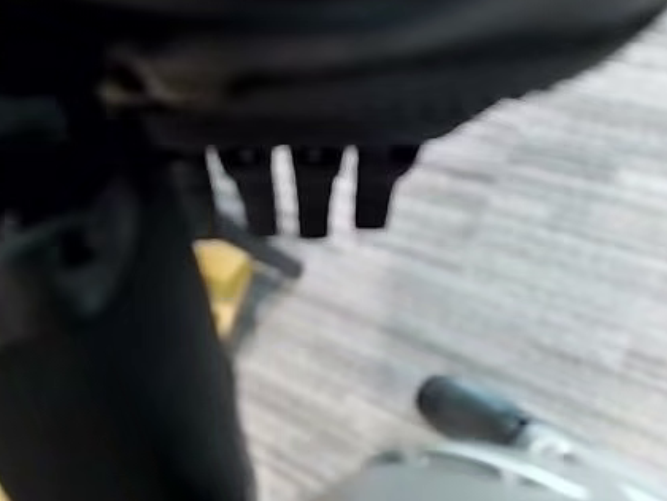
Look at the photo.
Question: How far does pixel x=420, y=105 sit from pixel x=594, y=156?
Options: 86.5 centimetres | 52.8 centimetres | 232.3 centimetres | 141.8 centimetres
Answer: 52.8 centimetres

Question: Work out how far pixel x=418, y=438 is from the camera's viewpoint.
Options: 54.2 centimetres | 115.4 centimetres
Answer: 54.2 centimetres

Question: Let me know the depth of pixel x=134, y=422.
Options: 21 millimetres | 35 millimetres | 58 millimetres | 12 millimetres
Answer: 58 millimetres

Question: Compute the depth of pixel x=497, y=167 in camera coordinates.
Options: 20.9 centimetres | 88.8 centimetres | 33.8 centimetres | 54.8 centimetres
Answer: 54.8 centimetres

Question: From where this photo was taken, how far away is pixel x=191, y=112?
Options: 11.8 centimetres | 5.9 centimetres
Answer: 5.9 centimetres

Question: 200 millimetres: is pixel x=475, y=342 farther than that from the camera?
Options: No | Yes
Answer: Yes

